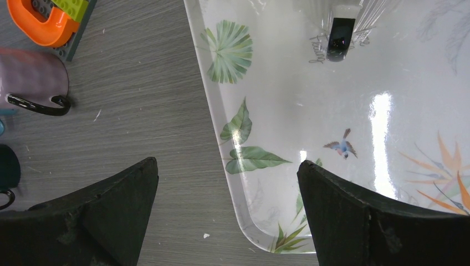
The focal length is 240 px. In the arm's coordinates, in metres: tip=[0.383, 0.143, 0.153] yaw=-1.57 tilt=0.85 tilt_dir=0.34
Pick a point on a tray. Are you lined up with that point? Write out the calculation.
Tray: at (296, 102)
Going straight down, the gripper lands at: (269, 142)
Error right in the picture ~ 0.029 m
Error up in the picture ~ 0.043 m
Picture right, in the arm's axes = (cos(yaw), sin(yaw)) = (cos(-1.57), sin(-1.57)) = (0.001, -1.000)
Picture up, in the arm's axes = (-sin(yaw), cos(yaw)) = (1.000, 0.001)
Move = error right * picture right + error up * picture up = 0.029 * (0.001, -1.000) + 0.043 * (1.000, 0.001) = (0.043, -0.029) m
Goal = tip + move = (0.383, 0.143) + (0.043, -0.029) = (0.426, 0.114) m
Distance to move = sqrt(0.043**2 + (-0.029)**2) = 0.052 m
Lined up (within 0.02 m)? 0.052 >= 0.02, so no
